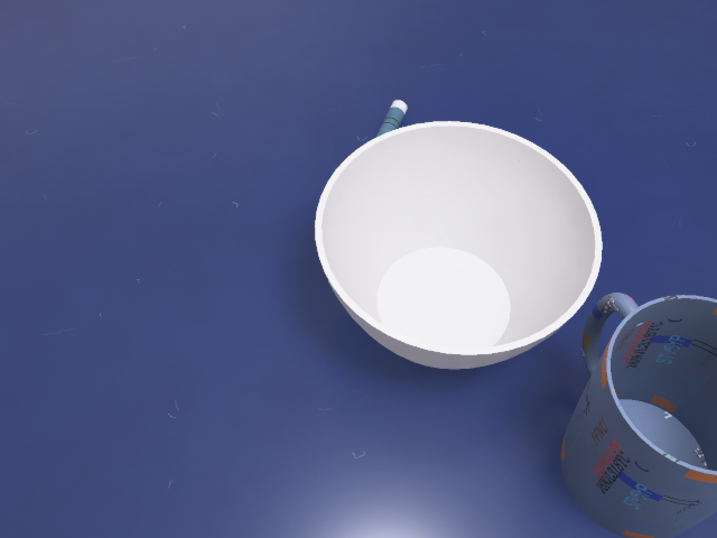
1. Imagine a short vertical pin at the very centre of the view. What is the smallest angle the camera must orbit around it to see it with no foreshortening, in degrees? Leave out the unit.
57
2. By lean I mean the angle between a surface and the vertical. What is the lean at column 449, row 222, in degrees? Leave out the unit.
28
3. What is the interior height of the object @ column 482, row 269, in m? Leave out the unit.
0.084
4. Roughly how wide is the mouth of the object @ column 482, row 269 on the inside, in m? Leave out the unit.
0.158
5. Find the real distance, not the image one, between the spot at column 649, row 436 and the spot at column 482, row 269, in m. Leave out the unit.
0.150
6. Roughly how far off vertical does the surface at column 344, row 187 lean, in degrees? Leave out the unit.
13
